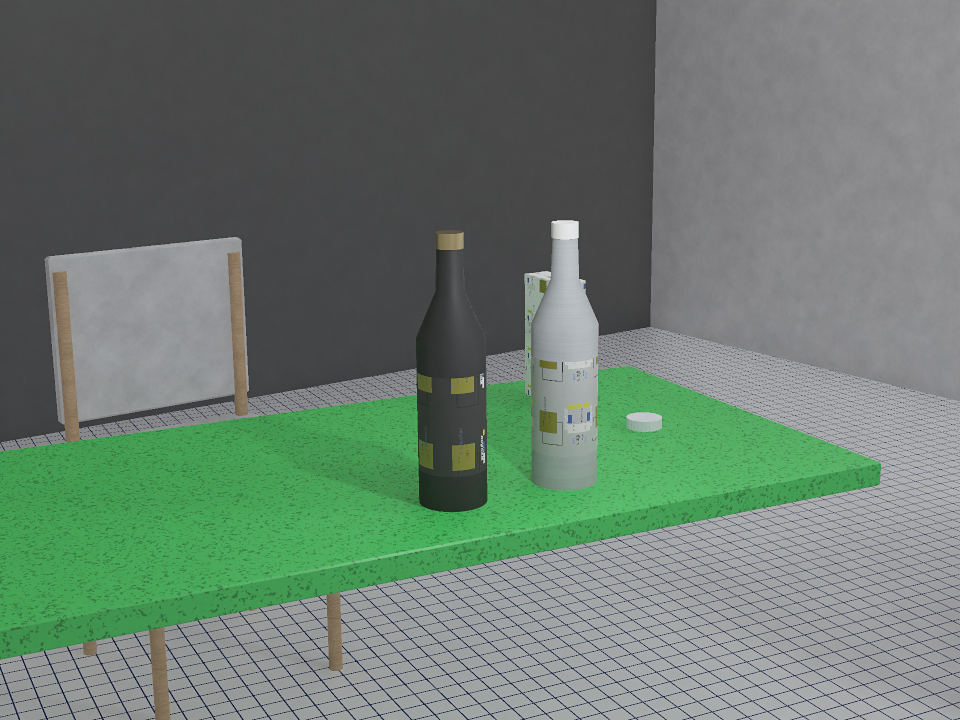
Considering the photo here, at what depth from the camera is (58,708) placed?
270.1cm

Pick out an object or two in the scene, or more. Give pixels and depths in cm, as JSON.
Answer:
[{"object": "cap", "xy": [644, 422], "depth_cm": 179.4}]

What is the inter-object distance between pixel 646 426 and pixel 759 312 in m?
3.852

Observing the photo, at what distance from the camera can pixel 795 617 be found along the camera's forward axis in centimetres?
308.1

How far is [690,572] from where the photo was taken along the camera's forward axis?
334.0cm

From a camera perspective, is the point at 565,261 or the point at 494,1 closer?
the point at 565,261

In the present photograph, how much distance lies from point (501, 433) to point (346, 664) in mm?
1243

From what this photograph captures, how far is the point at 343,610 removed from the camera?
123.72 inches

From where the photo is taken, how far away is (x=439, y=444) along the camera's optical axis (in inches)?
58.69

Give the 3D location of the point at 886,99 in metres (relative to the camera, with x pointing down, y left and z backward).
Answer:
(-0.920, -1.435, -4.889)

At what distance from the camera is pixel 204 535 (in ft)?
4.739

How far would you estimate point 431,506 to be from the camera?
1.513 metres

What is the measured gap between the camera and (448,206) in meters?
5.317

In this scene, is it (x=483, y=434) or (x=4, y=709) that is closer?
(x=483, y=434)

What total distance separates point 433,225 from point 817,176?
145.7 centimetres

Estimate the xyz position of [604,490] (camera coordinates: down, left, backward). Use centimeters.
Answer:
(14.8, -14.1, -157.2)

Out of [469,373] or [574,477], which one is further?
[574,477]

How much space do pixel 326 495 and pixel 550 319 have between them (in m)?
0.321
